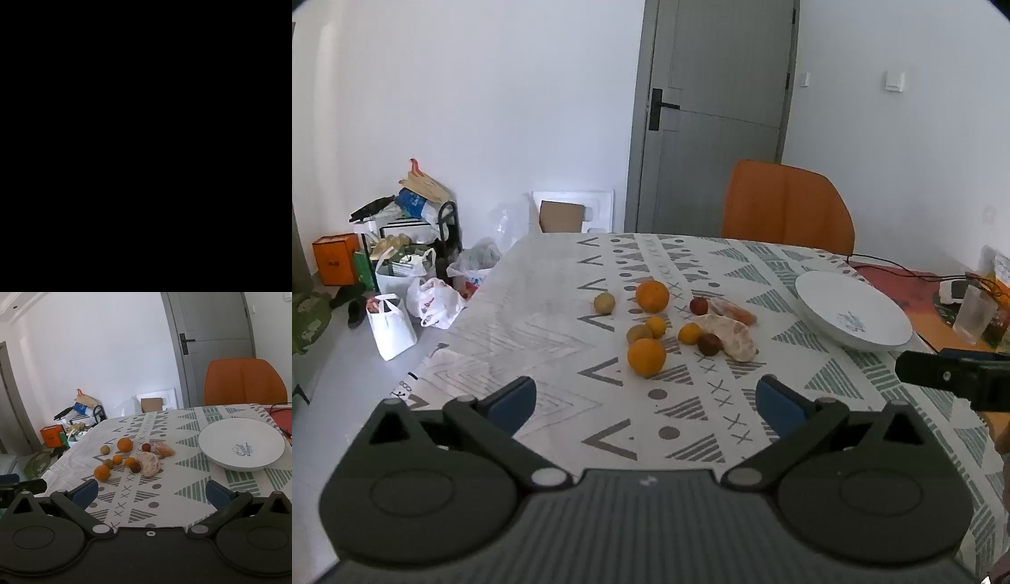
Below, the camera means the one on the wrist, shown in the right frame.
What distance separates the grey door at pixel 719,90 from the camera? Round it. 152 centimeters
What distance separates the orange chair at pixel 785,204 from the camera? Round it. 94 centimeters
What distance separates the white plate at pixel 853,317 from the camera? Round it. 45 centimeters
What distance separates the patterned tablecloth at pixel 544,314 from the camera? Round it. 39 centimeters
